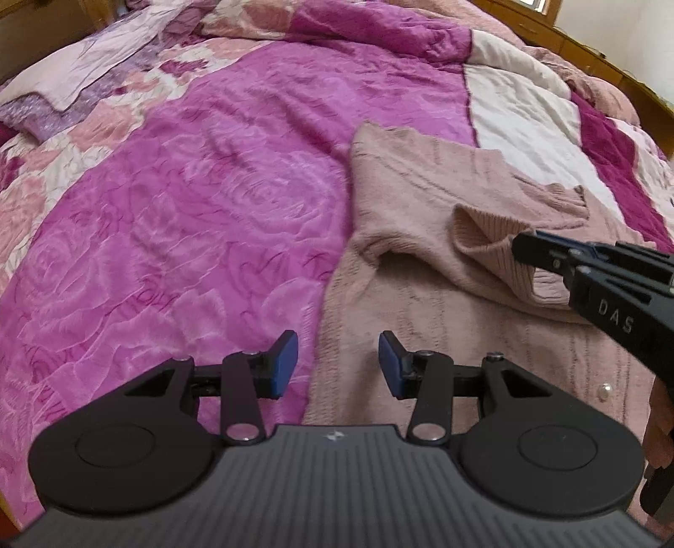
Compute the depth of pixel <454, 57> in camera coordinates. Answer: Its depth is about 554 millimeters.
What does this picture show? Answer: A dusty pink knitted garment lies partly folded on a bed with colorful floral bedding, with black gripper parts in the foreground and at the right.
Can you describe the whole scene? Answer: A bed is covered with bedding in purple, white and pink, much of it with a floral pattern, and a pale pink knitted garment is spread on it with a sleeve folded across. A black gripper with two blue-tipped fingers fills the bottom of the view, and another black device marked "DAS" reaches in from the right, with part of a hand visible beside it. Wooden furniture can be seen at the top edges.
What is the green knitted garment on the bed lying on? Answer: The knitted garment is dusty pink, not green, and it lies on floral bedding.
